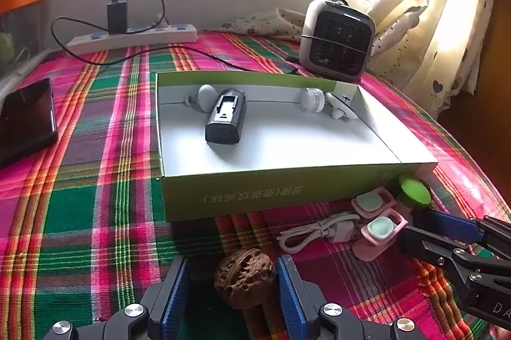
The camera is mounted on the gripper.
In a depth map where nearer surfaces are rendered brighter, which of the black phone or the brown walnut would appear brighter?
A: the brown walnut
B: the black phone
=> A
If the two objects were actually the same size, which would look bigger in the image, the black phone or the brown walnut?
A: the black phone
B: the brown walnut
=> B
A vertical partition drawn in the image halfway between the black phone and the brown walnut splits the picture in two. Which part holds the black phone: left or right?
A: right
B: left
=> B
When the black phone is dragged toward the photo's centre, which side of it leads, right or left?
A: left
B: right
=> B
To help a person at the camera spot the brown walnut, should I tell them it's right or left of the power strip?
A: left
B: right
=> B
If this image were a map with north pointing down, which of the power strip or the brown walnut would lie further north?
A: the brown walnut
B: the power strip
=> A
